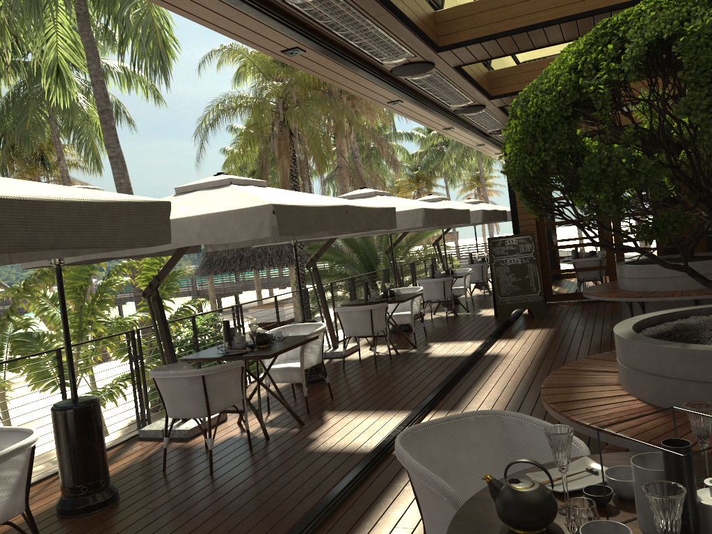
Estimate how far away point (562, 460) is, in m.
1.66
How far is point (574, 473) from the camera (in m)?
1.87
